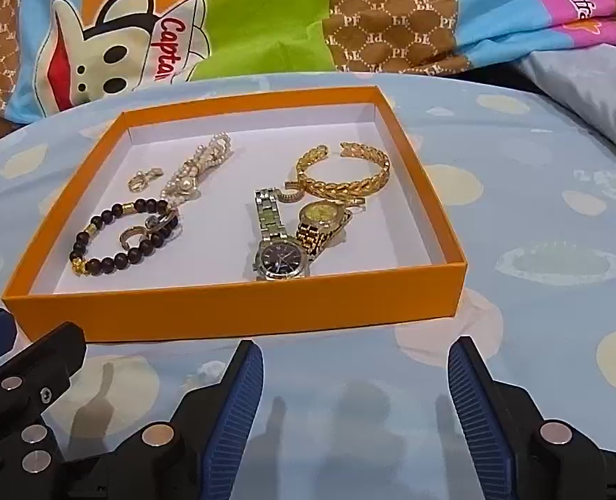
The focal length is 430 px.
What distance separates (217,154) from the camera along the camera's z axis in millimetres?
292

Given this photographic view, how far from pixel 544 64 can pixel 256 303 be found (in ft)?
1.266

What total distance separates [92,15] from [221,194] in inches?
12.40

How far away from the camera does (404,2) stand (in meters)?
0.411

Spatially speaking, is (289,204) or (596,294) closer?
(596,294)

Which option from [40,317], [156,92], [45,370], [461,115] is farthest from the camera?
[156,92]

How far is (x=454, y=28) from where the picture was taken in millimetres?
395

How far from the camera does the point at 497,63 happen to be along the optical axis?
408 mm

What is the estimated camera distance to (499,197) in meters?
0.245

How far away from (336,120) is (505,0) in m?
0.285

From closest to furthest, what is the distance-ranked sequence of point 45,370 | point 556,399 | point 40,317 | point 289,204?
point 45,370
point 556,399
point 40,317
point 289,204

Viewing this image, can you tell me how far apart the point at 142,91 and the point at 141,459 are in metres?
0.413

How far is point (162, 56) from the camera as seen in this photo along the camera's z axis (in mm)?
430

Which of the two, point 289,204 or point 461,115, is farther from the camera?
point 461,115

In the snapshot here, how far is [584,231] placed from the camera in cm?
21.3

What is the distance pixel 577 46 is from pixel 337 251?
0.423 m

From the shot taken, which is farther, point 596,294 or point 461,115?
point 461,115

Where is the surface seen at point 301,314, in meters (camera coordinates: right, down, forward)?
(-0.003, 0.026, 0.172)

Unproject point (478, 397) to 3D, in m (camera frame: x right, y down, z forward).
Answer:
(0.037, 0.033, 0.086)

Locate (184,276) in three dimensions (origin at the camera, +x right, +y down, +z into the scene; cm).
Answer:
(-6.3, 1.3, 21.4)

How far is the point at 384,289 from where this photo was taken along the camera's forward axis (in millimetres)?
166

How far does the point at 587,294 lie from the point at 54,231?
0.283 m

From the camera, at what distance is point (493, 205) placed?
23.8 centimetres
